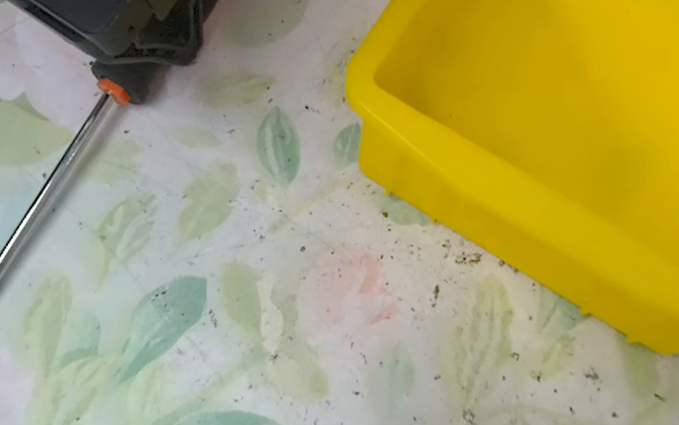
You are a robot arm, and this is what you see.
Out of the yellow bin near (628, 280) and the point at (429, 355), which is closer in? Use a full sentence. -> The nearer to the camera, of the yellow bin near (628, 280) and the point at (429, 355), is the yellow bin near (628, 280).
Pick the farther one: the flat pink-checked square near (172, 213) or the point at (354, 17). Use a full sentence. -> I don't see the flat pink-checked square anywhere in the frame.
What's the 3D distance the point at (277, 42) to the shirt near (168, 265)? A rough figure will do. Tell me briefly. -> I don't see the shirt anywhere in the frame.
